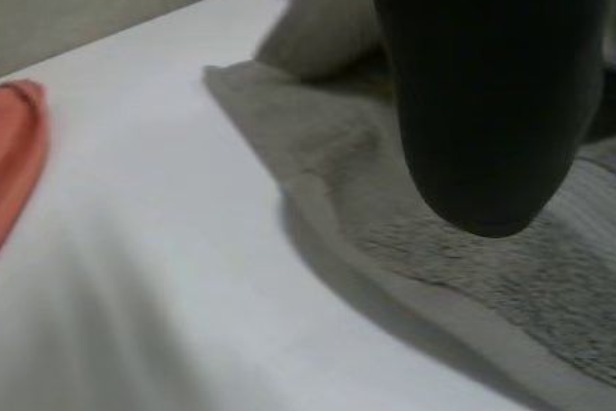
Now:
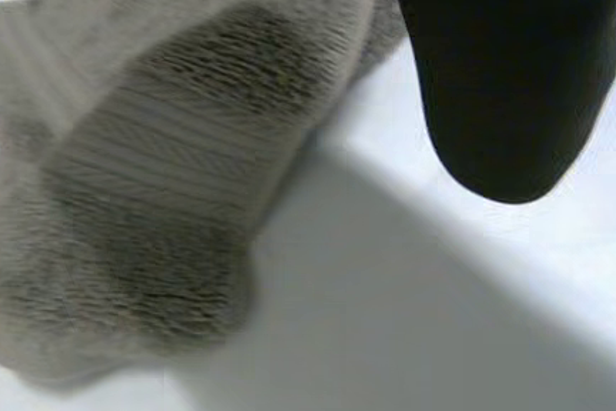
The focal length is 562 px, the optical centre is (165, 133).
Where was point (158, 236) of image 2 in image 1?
moved
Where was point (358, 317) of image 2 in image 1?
[383, 328]
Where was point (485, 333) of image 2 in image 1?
[469, 348]
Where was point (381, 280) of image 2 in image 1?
[402, 309]
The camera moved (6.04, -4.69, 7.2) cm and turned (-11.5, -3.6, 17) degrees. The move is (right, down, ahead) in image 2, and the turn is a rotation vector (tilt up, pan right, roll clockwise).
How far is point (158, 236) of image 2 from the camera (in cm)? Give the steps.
In image 1: it moved, so can't triangulate
Depth by eye ≈ 16.9 cm
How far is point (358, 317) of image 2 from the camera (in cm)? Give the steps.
In image 1: (383, 328)
Lens distortion: small
Corrected for the turn = (383, 328) rotated by (11.5, 3.6, -17) degrees = (447, 138)
Shift in y = 138 − 317 = -179 px
Pixels from centre = 138 − 133 = 5 px
Depth = (focal length × move down − pixels from centre × move ahead) ÷ shift = (562 × (-4.69) − 5 × 7.2) ÷ (-179) = (-2635.78 − 36) ÷ (-179) = -2671.78 ÷ (-179) = 14.9 cm
